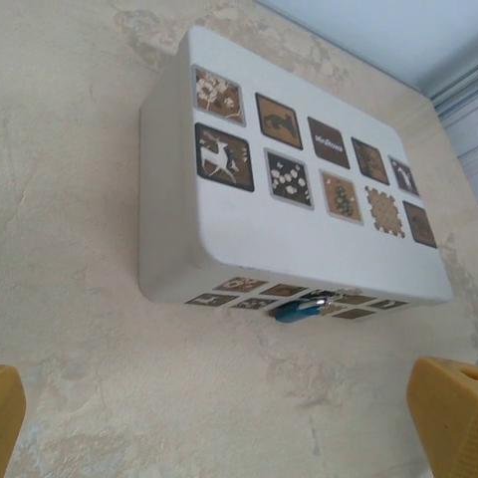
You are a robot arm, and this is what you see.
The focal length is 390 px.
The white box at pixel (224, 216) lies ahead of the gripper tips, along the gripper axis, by 124 mm.
